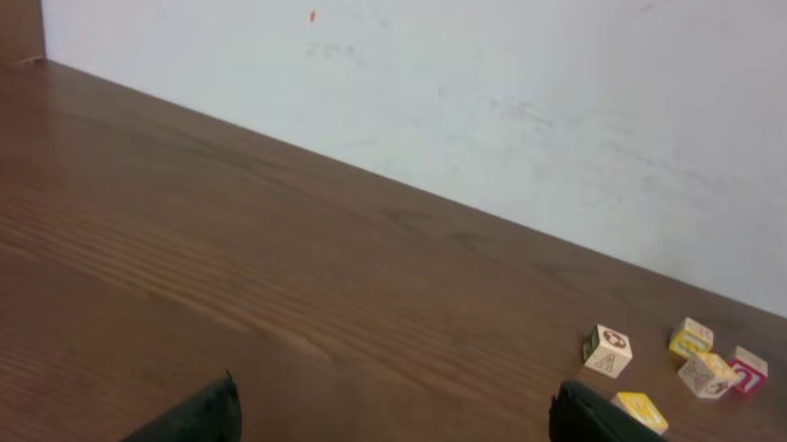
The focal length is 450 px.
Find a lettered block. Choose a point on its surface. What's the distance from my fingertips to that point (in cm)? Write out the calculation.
Where the fingertips would meet: pixel (392, 403), depth ≈ 9.5 cm
Lettered block: pixel (606, 347), depth ≈ 38.5 cm
Ahead = object depth - fingertip depth = 38.5 - 9.5 = 29.0 cm
Right of the fingertips ≈ 18.2 cm
Down from the fingertips ≈ 5.5 cm
Distance = √(ahead² + right² + down²) = √(29.0² + 18.2² + 5.5²) = 34.7 cm
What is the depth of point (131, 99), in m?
0.571
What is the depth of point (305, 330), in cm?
33.5
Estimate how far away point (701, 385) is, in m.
0.411
